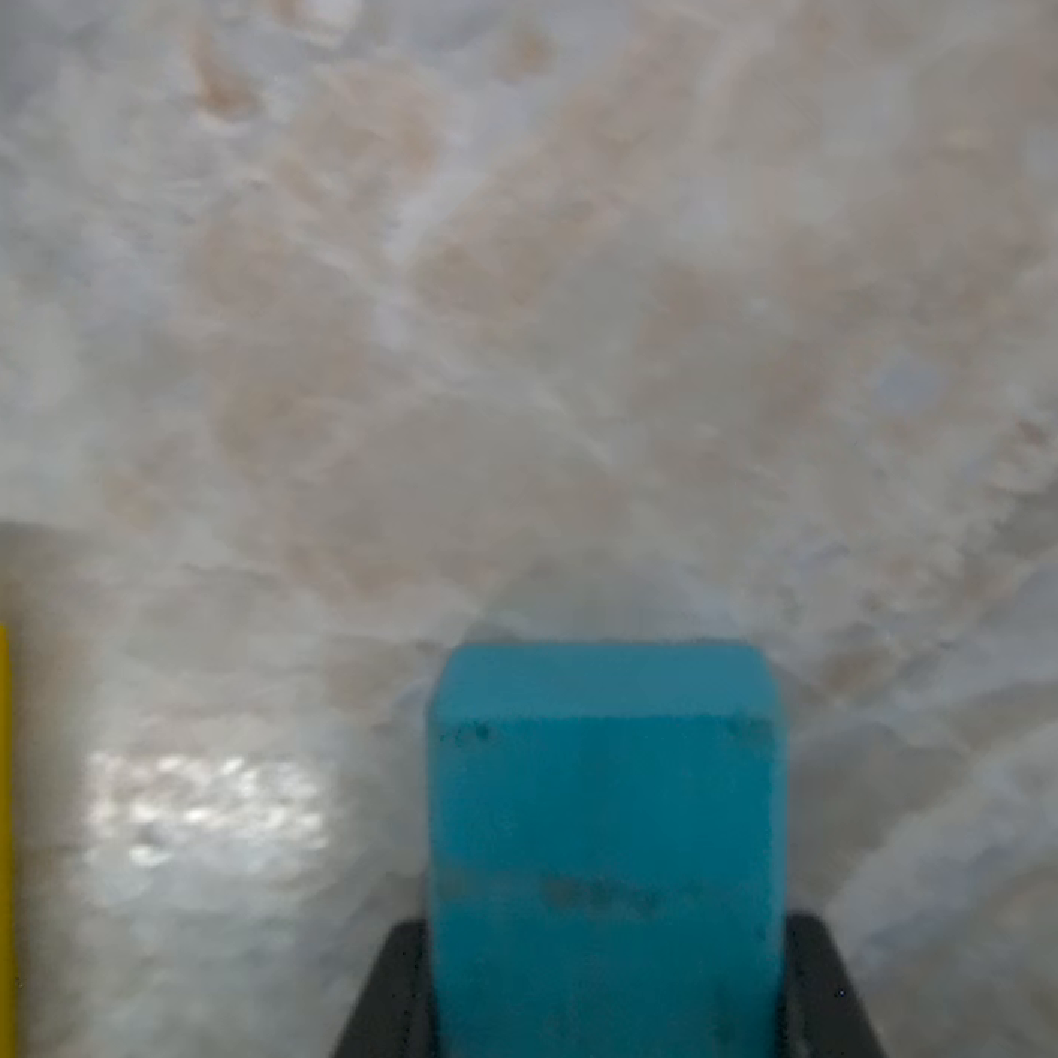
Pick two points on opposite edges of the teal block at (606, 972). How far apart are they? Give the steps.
True size ≈ 2.8 cm
Opposite edges: (433, 972), (780, 972)
Apparent size = 780 - 433 = 347 px
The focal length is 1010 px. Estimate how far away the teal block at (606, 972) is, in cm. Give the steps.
Depth = focal length · true size / apparent size = 1010 · 2.8 / 347 = 8.1 cm
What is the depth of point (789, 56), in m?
0.089
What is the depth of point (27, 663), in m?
0.095
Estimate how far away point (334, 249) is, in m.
0.091
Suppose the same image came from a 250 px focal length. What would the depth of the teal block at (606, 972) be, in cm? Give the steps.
Depth = focal length · true size / apparent size = 250 · 2.8 / 347 = 2.0 cm
